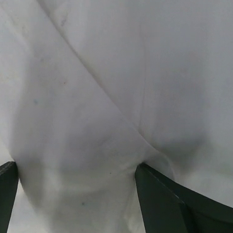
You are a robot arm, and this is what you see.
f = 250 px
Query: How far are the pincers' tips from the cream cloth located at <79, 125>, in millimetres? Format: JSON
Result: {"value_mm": 26}
